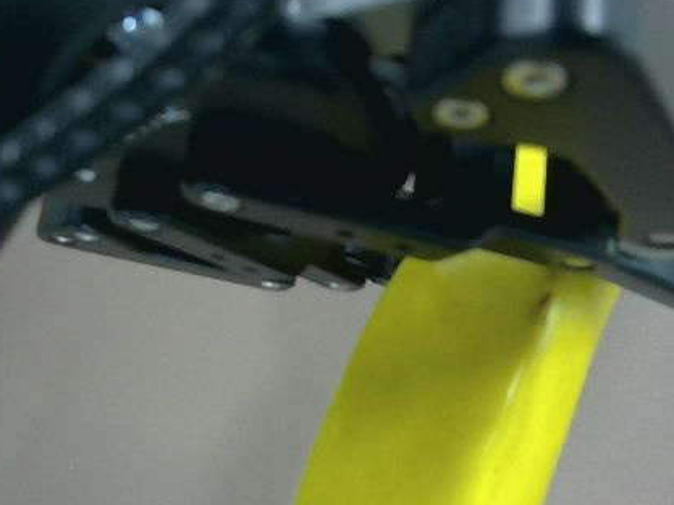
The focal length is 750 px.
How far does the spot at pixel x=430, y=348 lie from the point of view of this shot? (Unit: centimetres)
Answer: Around 14.0 centimetres.
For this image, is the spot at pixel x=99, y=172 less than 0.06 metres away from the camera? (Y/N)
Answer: N.
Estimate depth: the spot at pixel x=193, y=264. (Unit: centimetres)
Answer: Around 16.1 centimetres.
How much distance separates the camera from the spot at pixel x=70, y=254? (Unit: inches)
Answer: Around 16.5 inches.
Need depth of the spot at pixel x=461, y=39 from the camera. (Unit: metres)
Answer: Around 0.073 metres.
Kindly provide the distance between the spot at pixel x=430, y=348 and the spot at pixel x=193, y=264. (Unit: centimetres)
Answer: Around 5.5 centimetres.
